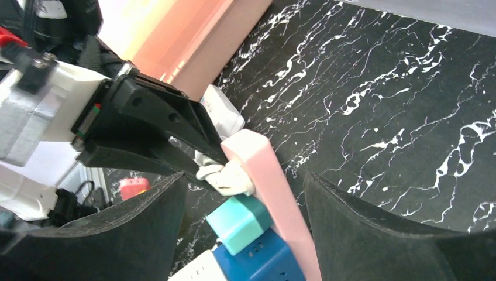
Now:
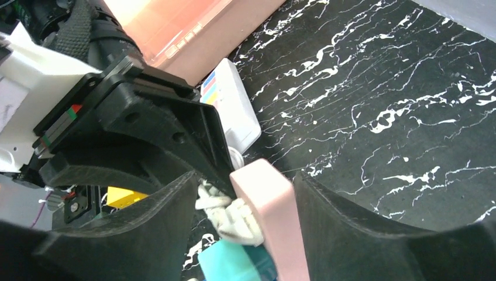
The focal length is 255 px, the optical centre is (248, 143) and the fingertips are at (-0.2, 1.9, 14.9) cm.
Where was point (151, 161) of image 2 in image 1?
[157, 148]
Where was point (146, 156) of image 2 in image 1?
[153, 145]
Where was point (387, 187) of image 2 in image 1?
[365, 156]
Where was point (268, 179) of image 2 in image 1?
[252, 140]
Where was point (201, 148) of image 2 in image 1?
[193, 127]
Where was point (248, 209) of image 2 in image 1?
[237, 164]
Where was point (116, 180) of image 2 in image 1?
[133, 161]
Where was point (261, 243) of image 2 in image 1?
[252, 192]
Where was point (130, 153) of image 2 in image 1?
[141, 144]
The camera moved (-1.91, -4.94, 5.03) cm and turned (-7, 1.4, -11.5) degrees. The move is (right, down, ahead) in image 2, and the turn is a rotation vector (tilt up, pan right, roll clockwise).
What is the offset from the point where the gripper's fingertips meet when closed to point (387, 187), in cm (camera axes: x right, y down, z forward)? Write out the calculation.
Match in image 1: (365, 156)
Lens distortion: small
Corrected for the turn = (365, 156) rotated by (7, -1.4, 11.5) degrees = (355, 147)
Disparity in y = 147 - 187 = -40 px
Pixels from centre = 147 - 143 = 4 px
Depth = (focal length · move down - pixels from centre · move ahead) / disparity = (255 · (-4.94) - 4 · 5.03) / (-40) = (-1259.7 - 20.12) / (-40) = -1279.82 / (-40) = 32.0 cm
Right of the camera ≈ 17.7 cm
Down from the camera ≈ 5.7 cm
Offset = (right, down, depth) - fingertips = (17.7, 5.7, 32.0) - (-0.2, 1.9, 14.9) = (17.9, 3.8, 17.1) cm
Between the fingers? no
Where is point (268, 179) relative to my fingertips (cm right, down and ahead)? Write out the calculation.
Match in image 1: (252, 140)
Lens distortion: small
Corrected for the turn = (252, 140) rotated by (7, -1.4, 11.5) degrees = (249, 109)
Disparity in y = 109 - 179 = -70 px
Pixels from centre = 109 - 143 = -34 px
Depth = (focal length · move down - pixels from centre · move ahead) / disparity = (255 · (-4.94) - (-34) · 5.03) / (-70) = (-1259.7 - (-171.02)) / (-70) = -1088.68 / (-70) = 15.6 cm
Right of the camera = (x - centre x) · depth / focal length = (268 - 248) · 15.6 / 255 = 1.2 cm
Down from the camera = (y - centre y) · depth / focal length = (179 - 143) · 15.6 / 255 = 2.2 cm
Offset = (right, down, depth) - fingertips = (1.2, 2.2, 15.6) - (-0.2, 1.9, 14.9) = (1.4, 0.3, 0.7) cm
Between the fingers? yes
